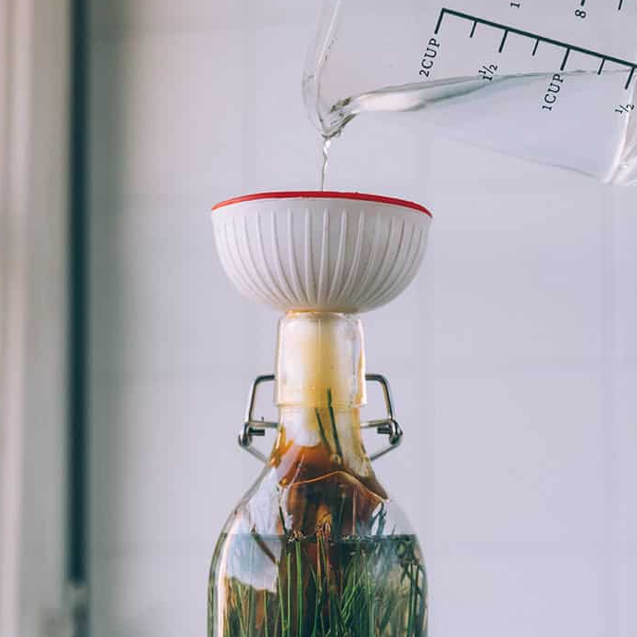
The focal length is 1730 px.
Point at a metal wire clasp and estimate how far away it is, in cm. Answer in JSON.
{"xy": [262, 423], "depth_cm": 69.2}
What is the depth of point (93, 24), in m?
1.024
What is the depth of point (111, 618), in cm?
101.1
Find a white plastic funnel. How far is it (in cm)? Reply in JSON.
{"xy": [319, 247], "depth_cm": 65.2}
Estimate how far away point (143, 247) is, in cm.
101.4
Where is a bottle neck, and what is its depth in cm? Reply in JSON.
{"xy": [322, 386], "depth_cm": 67.0}
